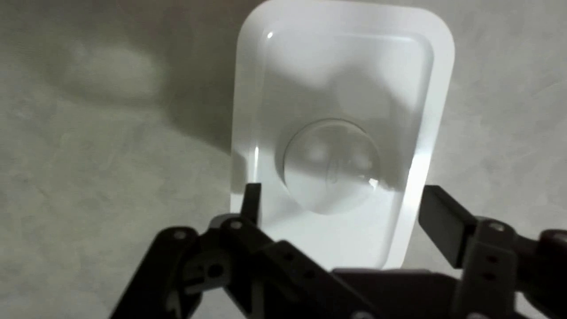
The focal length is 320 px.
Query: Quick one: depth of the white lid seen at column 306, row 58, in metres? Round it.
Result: 0.17m.
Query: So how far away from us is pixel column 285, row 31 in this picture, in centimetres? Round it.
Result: 16cm.
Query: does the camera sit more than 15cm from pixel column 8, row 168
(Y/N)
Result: Y.
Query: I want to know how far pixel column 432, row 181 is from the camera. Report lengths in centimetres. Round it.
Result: 36cm.
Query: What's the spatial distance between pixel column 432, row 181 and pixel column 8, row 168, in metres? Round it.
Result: 0.46m.
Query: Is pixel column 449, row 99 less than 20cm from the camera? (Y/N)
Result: N.
